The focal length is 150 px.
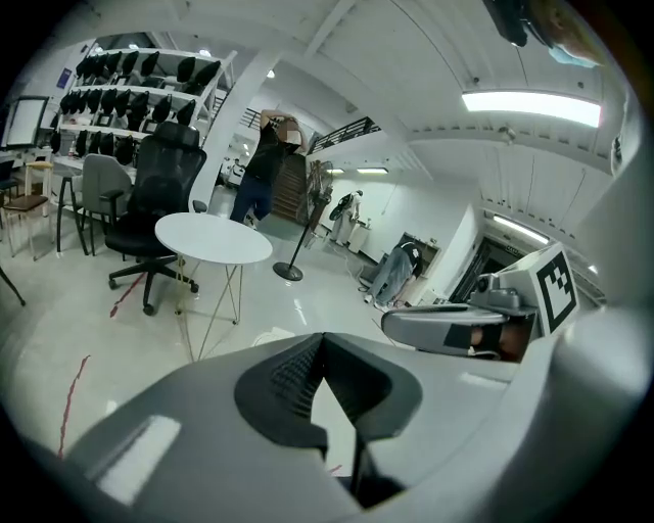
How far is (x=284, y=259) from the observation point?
232.9 centimetres

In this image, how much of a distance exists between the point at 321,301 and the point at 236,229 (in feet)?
4.151

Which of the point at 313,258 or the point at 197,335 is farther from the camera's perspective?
the point at 313,258

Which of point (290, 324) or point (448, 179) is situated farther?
point (448, 179)

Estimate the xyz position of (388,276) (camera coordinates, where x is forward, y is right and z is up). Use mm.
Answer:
(2160, 966, -256)

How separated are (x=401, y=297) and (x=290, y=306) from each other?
229.9 centimetres

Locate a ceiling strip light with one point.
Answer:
(531,102)

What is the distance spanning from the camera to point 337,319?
1.544m

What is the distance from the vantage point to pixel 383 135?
8.640 feet

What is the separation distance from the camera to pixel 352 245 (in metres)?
4.055

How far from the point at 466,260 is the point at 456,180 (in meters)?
2.331

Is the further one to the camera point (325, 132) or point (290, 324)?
point (325, 132)

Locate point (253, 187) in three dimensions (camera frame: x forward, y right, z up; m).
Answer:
(1.568, -0.784, 0.812)

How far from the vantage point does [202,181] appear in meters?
1.352

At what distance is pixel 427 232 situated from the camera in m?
2.754

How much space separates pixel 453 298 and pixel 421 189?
153.64 inches

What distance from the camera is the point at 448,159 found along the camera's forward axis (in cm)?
207.4

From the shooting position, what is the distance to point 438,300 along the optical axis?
261.1 cm
